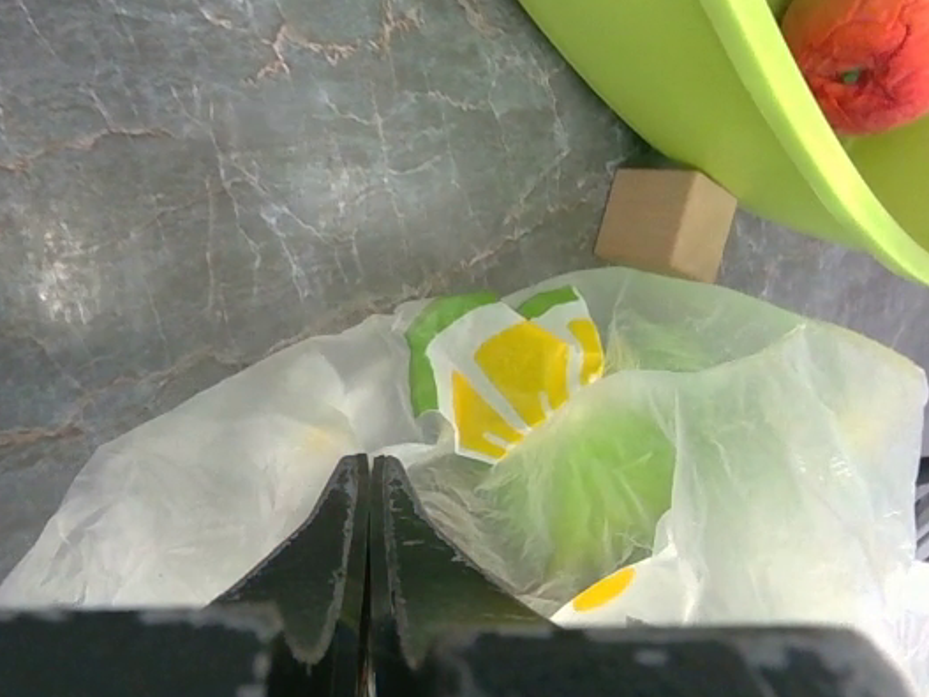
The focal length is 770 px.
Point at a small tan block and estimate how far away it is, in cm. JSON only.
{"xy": [667, 219], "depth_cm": 23.9}
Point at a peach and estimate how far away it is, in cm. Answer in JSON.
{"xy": [884, 13], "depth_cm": 25.6}
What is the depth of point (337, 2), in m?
0.18
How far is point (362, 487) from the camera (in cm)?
12.6
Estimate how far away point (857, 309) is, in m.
0.42
